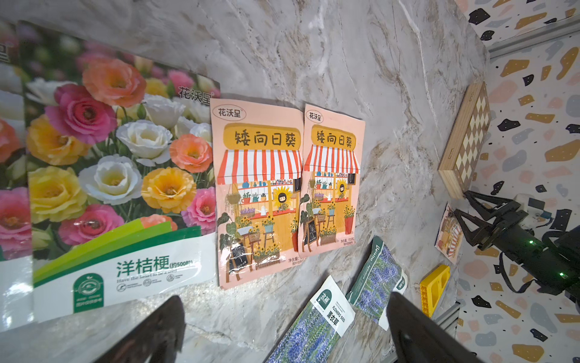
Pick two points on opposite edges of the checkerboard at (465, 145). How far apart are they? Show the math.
Actual span ≈ 26.2 cm
Endpoints: (449, 192), (485, 88)
Apparent span = sqrt((485 - 449)^2 + (192 - 88)^2) = 110 px
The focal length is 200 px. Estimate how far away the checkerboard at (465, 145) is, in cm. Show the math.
Distance from the camera = focal length * actual span / apparent span = 200 * 26.2 / 110 = 47.6 cm
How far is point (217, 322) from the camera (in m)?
0.20
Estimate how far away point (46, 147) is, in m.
0.13
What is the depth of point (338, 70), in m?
0.26
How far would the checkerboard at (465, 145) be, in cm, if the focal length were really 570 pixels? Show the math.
Distance from the camera = focal length * actual span / apparent span = 570 * 26.2 / 110 = 135.8 cm
